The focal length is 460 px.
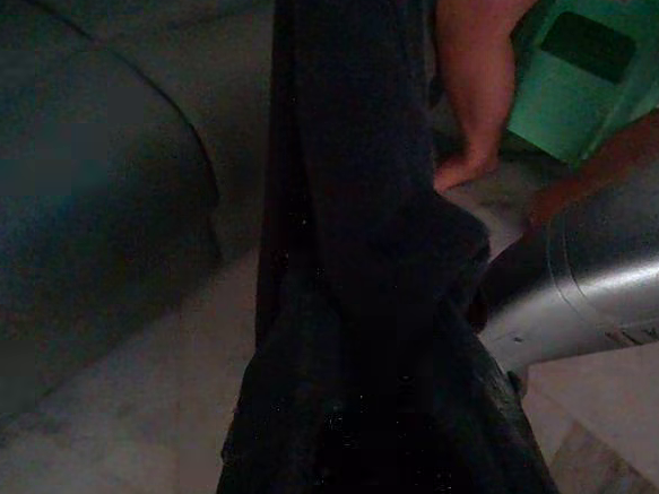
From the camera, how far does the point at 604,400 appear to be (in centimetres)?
76.1

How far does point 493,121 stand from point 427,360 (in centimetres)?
87.3

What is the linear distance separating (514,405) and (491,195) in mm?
992

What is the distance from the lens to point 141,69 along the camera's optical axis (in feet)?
1.681

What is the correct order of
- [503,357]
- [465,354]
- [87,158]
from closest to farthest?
[465,354], [503,357], [87,158]

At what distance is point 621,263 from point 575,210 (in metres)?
0.043

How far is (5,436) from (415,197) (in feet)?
2.686

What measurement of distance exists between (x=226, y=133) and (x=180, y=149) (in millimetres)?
56

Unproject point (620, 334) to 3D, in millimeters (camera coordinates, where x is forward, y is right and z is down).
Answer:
(273, 174, 52)

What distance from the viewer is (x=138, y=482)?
2.088ft

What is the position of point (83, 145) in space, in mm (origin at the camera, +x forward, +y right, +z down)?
(464, -251, -104)

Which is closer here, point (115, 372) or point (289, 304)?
point (289, 304)

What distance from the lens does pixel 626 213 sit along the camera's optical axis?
0.247 metres

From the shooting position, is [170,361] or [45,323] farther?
[170,361]

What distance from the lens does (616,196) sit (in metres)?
0.256

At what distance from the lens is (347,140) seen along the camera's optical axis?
74 mm

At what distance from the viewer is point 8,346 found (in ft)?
1.590

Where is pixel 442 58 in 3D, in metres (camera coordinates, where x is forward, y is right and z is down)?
(0.757, 0.187, -0.312)

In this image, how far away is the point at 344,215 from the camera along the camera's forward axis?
2.74 inches

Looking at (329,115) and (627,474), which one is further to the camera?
(627,474)

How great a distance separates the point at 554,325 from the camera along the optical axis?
0.289 m

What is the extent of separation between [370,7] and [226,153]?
475 mm

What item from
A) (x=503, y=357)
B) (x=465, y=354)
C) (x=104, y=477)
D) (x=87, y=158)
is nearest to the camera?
(x=465, y=354)
